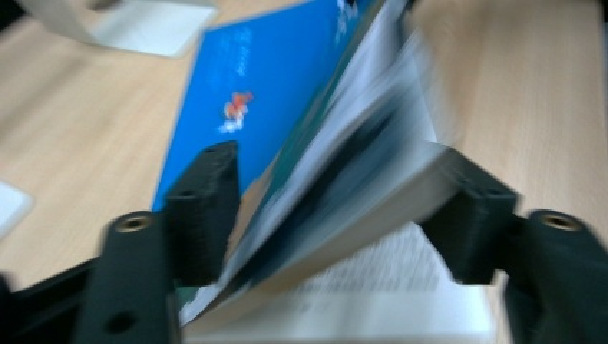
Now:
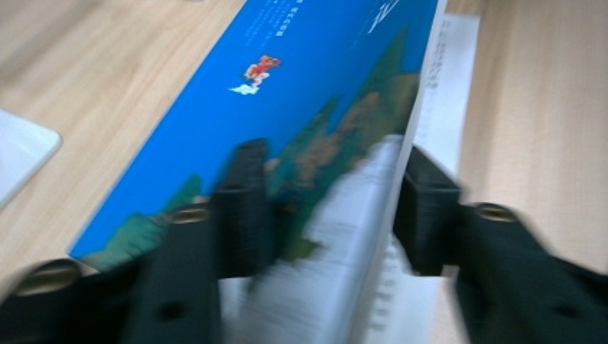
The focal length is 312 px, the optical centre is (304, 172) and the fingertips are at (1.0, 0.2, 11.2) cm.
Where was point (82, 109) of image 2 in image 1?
[54, 170]
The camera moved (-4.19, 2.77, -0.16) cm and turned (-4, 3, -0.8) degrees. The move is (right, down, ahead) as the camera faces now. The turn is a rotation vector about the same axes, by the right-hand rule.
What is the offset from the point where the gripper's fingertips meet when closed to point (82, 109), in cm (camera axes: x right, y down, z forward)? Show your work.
Match in image 1: (54, 170)
Lens distortion: small
With the camera's turn undone = (54, 170) rotated by (4, -3, 0.8) degrees = (25, 144)
Shift in x = 25 - 82 = -57 px
Pixels from centre = 25 - 304 = -279 px
Depth = (focal length · move right - pixels from centre · move ahead) / shift = (312 · (-4.19) - (-279) · (-0.16)) / (-57) = (-1307.28 - 44.64) / (-57) = -1351.92 / (-57) = 23.7 cm
Right of the camera = (x - centre x) · depth / focal length = (82 - 304) · 23.7 / 312 = -16.9 cm
Down from the camera = (y - centre y) · depth / focal length = (109 - 172) · 23.7 / 312 = -4.8 cm
From the fingertips = (right, down, depth) - fingertips = (-16.9, -4.8, 23.7) - (1.0, 0.2, 11.2) = (-17.9, -5.0, 12.5) cm
Would closing now pinch that exact spot? no
